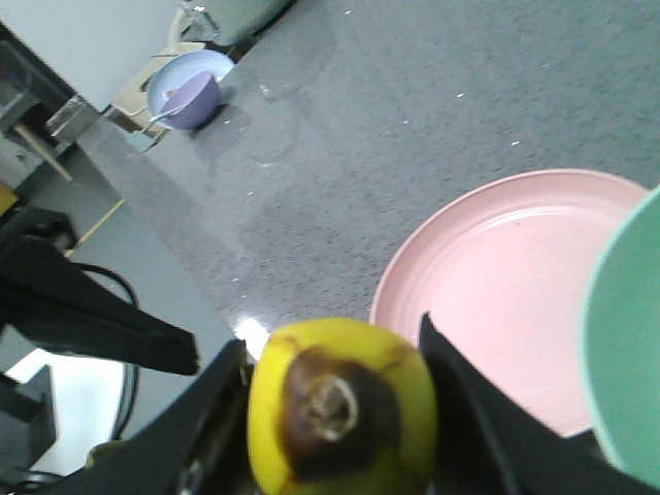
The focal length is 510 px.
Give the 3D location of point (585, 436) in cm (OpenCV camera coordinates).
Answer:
(13.3, 10.3, 26.3)

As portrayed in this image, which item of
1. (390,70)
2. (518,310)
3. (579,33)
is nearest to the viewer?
(518,310)

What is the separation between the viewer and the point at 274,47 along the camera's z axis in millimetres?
1010

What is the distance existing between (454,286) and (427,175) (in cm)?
14.3

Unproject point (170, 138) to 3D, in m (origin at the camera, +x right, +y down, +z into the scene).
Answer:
(-0.312, -0.194, 1.021)

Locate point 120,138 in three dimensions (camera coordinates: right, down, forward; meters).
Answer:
(-0.511, -0.240, 1.266)

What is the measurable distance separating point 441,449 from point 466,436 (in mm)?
12

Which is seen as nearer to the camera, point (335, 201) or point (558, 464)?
point (558, 464)

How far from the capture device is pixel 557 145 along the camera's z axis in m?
0.416

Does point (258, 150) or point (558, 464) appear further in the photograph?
point (258, 150)

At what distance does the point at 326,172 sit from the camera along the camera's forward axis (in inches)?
23.54

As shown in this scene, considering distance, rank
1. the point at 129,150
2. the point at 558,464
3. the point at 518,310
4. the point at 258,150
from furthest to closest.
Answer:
1. the point at 129,150
2. the point at 258,150
3. the point at 518,310
4. the point at 558,464

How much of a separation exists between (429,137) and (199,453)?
1.591 ft

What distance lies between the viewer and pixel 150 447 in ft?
0.235

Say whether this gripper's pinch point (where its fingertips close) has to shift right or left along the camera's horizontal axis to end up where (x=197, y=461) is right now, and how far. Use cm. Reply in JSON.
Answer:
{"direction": "left", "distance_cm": 2.1}

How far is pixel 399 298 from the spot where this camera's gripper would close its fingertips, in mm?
274

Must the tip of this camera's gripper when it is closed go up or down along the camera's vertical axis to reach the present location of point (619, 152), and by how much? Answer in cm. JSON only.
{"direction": "up", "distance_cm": 9.3}

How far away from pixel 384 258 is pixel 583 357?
25.5 cm

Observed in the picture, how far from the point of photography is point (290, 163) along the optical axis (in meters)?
0.663

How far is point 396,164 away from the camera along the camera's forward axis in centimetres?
52.8

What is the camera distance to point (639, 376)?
219 mm

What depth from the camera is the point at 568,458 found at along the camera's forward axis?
0.069 meters

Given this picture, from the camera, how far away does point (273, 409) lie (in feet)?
0.264

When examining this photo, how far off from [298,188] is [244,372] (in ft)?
1.704

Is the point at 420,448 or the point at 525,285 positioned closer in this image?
the point at 420,448

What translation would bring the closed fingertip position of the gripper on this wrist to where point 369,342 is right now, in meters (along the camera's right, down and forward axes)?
(0.004, -0.014, -0.031)

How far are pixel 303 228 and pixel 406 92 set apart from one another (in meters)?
0.212
